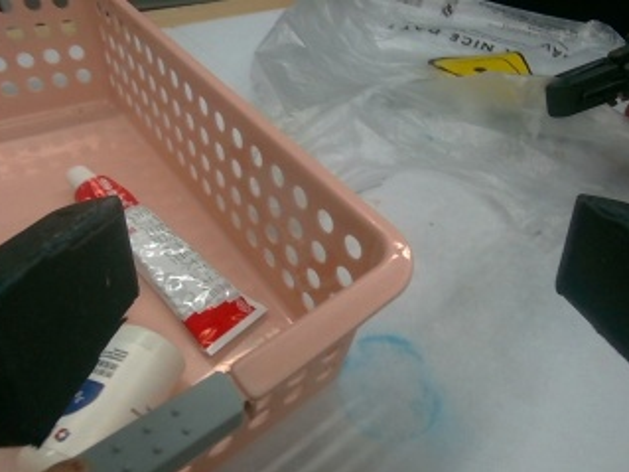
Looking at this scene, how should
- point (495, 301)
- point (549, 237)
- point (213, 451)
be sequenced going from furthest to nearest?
1. point (549, 237)
2. point (495, 301)
3. point (213, 451)

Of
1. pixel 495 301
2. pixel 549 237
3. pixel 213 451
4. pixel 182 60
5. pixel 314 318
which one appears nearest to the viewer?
pixel 314 318

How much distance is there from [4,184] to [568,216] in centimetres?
34.6

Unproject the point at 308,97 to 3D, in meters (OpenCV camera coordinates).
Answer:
(-0.005, -0.113, 0.351)

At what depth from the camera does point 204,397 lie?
92 millimetres

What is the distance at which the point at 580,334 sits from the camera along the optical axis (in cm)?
21.3

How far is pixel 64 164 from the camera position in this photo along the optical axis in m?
0.262

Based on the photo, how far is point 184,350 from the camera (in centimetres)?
18.6

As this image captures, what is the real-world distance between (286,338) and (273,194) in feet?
0.277

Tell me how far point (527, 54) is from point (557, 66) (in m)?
0.033

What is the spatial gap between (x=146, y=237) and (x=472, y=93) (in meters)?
0.298

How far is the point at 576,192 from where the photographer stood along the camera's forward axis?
296mm

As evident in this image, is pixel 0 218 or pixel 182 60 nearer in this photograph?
pixel 182 60

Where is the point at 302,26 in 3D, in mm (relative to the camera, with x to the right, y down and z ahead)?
(-12, -217, 444)

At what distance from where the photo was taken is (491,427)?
176mm

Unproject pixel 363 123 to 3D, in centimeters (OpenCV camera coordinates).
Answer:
(3.8, -8.7, 32.9)

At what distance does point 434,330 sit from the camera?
20.7 cm

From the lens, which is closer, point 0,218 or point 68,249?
point 68,249

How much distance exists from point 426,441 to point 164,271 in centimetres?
13.6

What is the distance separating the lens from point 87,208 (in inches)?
2.92

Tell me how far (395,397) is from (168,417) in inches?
4.63

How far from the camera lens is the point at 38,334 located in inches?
2.34

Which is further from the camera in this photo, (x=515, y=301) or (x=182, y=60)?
(x=515, y=301)
